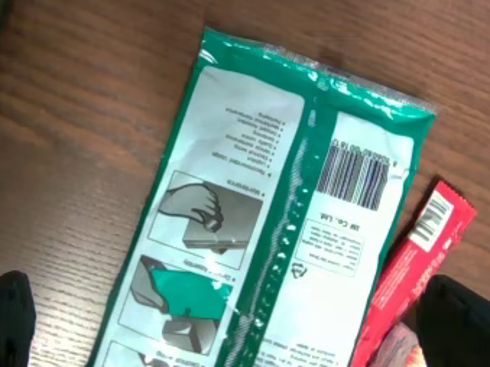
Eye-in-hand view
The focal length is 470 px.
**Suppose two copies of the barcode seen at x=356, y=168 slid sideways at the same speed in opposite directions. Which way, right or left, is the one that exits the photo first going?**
right

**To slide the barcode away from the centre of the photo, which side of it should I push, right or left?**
left

